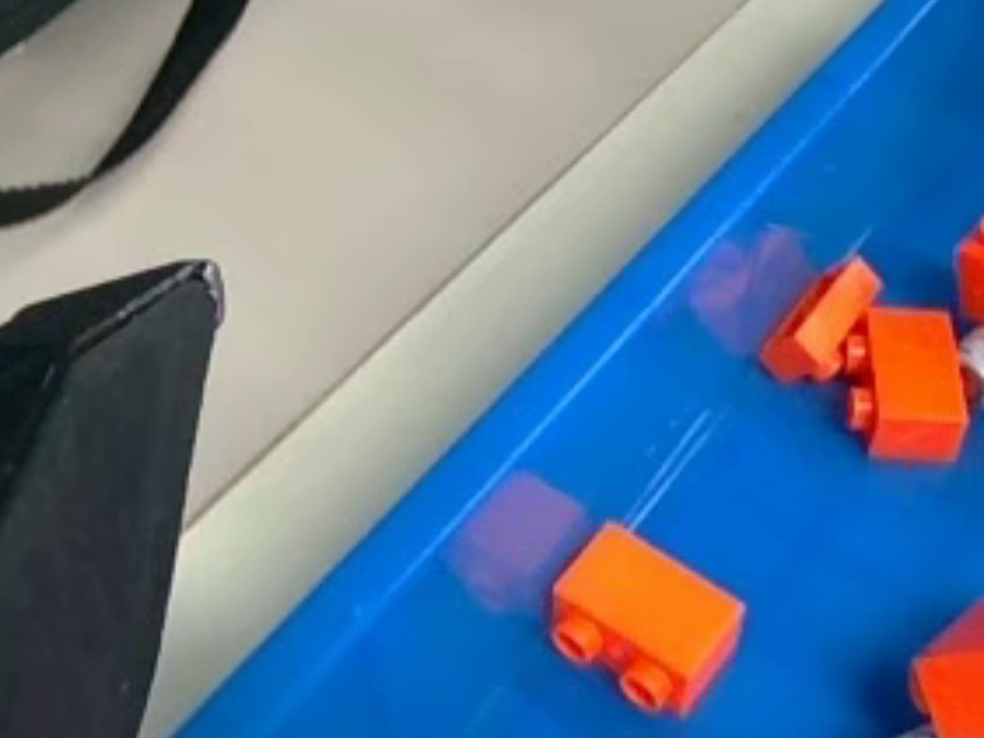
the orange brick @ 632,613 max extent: 31 mm
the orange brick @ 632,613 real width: 22 mm
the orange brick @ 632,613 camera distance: 235 mm
